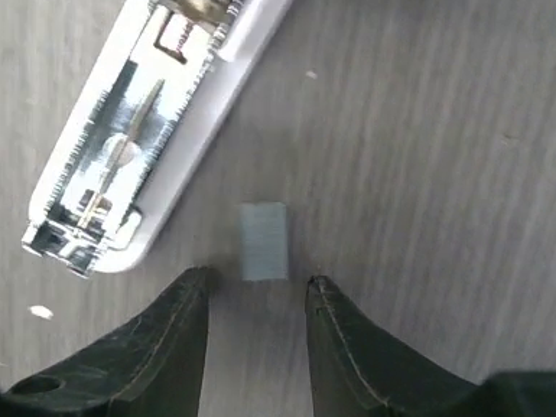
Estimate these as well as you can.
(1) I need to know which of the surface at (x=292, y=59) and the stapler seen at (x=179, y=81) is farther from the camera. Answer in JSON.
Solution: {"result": "surface at (x=292, y=59)"}
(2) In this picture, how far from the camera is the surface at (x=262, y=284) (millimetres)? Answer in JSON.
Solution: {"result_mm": 151}
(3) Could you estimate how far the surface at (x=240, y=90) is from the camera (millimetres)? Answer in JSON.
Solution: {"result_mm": 135}
